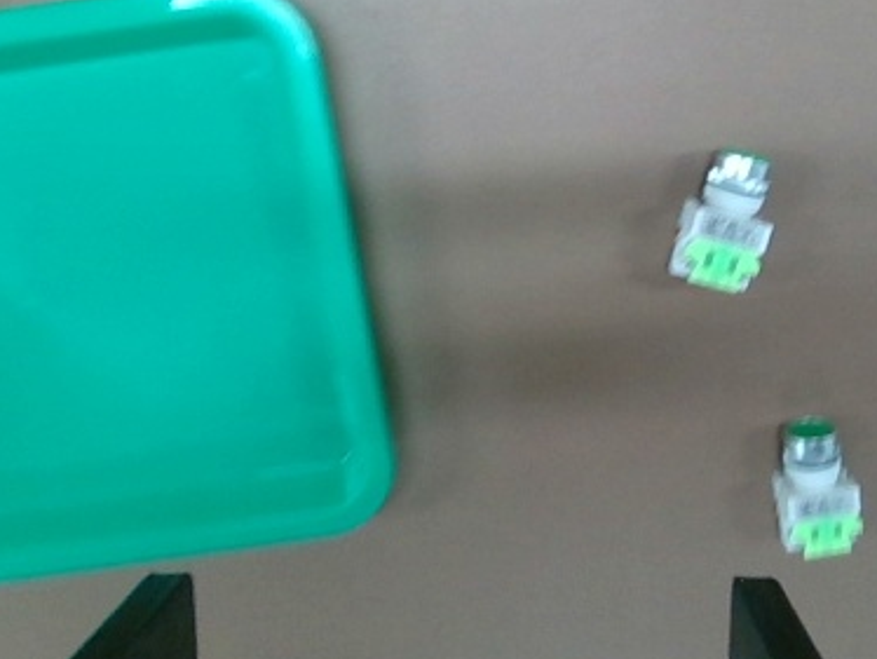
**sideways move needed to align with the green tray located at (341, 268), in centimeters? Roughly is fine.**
Best guess: 7 centimeters to the left.

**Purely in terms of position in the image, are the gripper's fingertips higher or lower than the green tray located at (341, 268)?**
The gripper's fingertips are lower in the image.

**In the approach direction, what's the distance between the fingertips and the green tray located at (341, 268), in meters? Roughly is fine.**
Roughly 0.25 meters.

